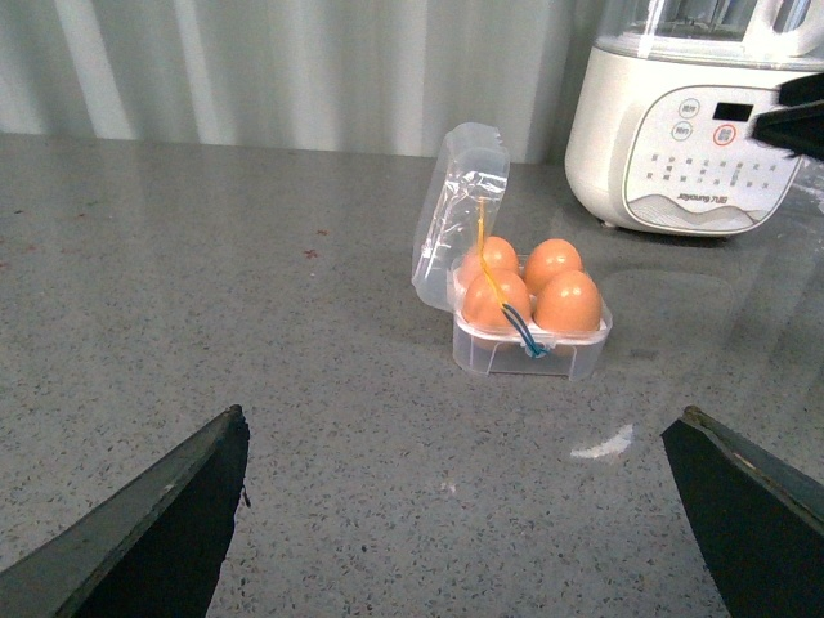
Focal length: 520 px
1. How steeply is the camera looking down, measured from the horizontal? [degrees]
32
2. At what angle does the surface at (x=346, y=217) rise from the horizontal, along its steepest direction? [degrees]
0
